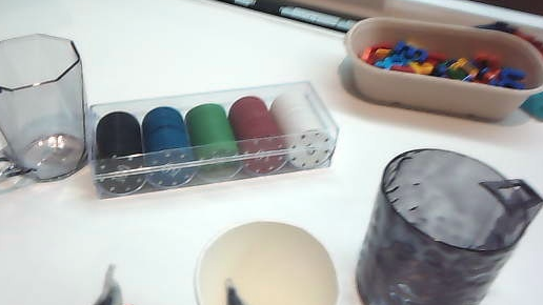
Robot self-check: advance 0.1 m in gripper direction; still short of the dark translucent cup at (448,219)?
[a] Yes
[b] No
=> a
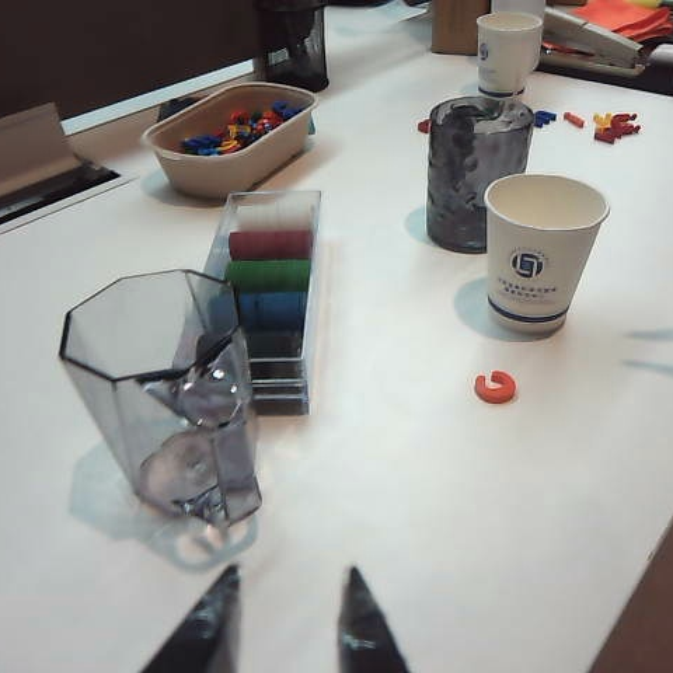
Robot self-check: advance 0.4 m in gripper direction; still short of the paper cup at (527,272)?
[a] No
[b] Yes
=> a
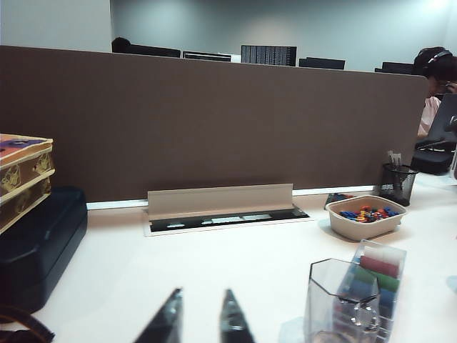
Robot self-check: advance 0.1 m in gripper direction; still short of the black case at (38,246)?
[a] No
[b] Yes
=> b
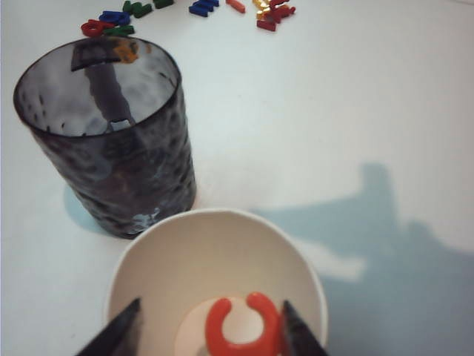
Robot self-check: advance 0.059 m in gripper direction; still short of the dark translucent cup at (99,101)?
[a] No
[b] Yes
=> b
